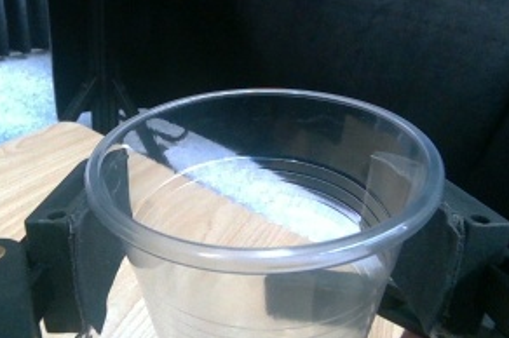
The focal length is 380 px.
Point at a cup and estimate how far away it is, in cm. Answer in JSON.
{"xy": [283, 182], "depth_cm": 14.0}
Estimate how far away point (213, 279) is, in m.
0.064
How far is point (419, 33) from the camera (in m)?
0.896
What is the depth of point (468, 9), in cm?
82.5
